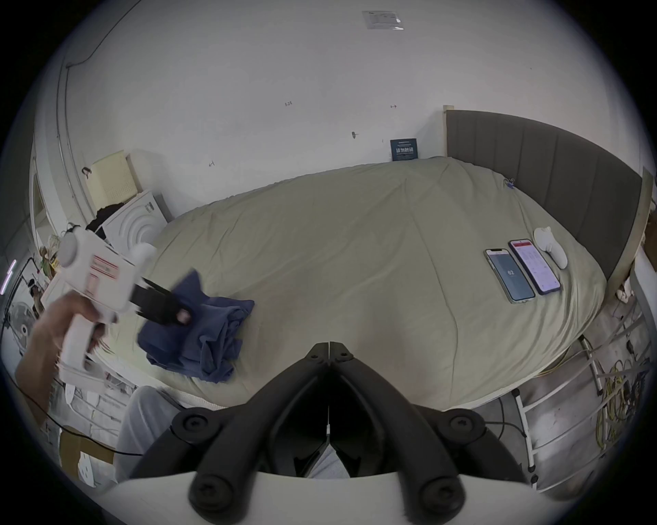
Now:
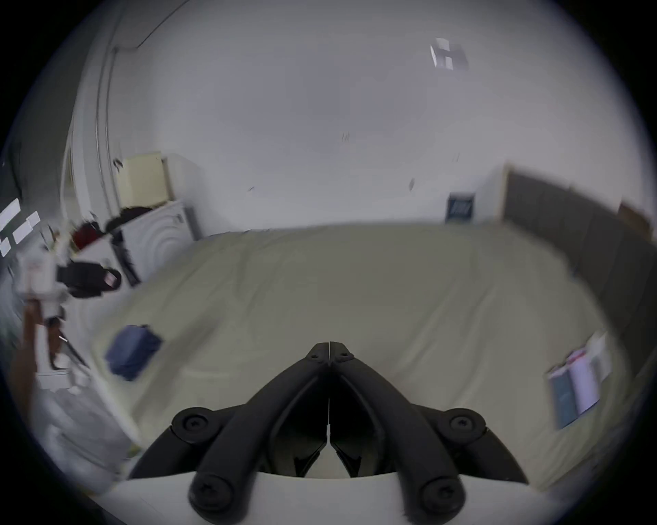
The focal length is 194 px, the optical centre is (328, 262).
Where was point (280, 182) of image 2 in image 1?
[235, 152]
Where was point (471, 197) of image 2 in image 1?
[413, 140]
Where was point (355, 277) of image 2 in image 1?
[298, 209]
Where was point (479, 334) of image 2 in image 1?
[401, 230]
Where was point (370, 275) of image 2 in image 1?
[311, 206]
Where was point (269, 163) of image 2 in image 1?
[223, 138]
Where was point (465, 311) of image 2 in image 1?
[390, 216]
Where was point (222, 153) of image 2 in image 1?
[181, 138]
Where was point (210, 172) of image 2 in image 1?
[172, 157]
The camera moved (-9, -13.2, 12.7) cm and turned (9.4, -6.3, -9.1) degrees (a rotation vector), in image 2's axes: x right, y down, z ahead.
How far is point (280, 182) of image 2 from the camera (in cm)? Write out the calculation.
Match in image 1: (235, 152)
Lens distortion: too large to triangulate
Depth ≈ 109.7 cm
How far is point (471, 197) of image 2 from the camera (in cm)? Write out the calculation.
Match in image 1: (413, 140)
Lens distortion: too large to triangulate
Depth ≈ 90.4 cm
